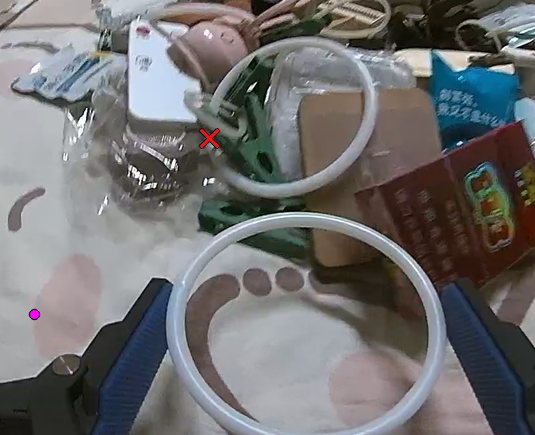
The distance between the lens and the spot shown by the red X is 17.6 centimetres.
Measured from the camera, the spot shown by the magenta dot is 13.7 centimetres away.
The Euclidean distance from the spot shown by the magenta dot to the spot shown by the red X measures 10.9 centimetres.
